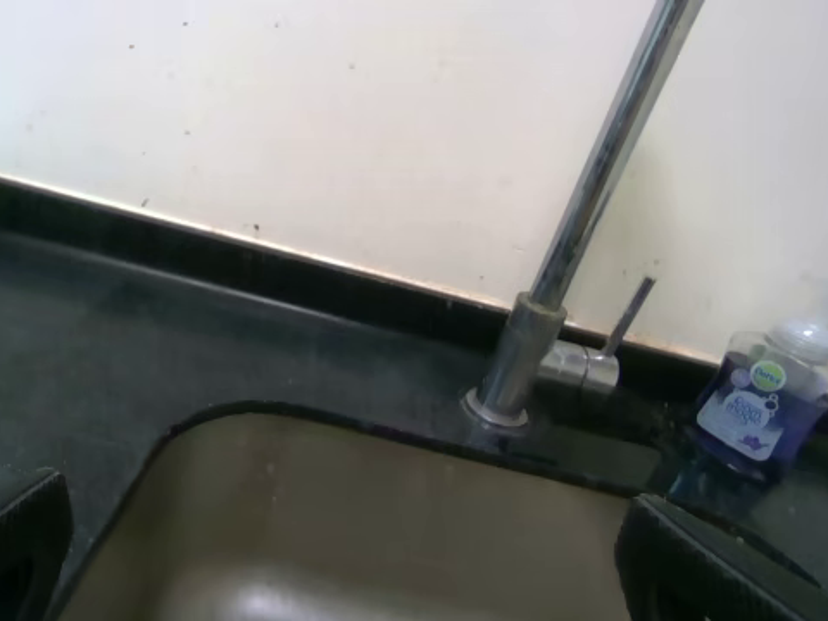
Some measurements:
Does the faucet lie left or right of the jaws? right
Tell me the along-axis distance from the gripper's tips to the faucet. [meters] around 0.269 m
